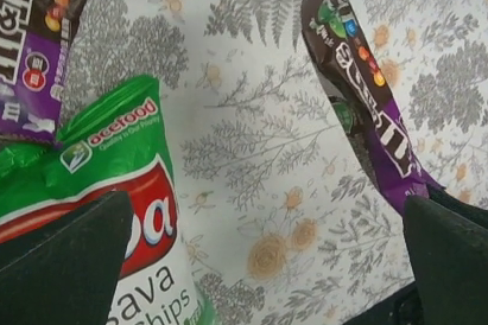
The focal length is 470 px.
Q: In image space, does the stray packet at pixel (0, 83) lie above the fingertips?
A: Yes
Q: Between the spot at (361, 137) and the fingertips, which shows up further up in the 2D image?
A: The spot at (361, 137)
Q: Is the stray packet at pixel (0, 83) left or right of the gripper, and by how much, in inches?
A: Left: 5.2 inches
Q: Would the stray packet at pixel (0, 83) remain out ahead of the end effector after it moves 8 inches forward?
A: No
